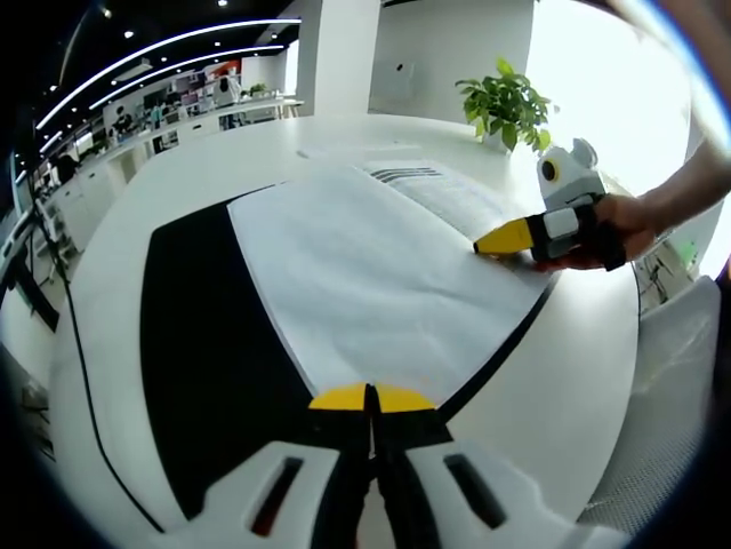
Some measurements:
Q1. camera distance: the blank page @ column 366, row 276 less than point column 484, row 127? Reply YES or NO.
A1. YES

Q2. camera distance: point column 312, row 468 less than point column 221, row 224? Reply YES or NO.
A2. YES

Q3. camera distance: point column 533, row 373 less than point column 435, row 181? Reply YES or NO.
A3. YES

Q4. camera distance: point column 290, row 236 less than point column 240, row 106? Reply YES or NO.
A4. YES

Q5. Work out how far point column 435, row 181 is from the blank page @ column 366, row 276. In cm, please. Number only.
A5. 23.0

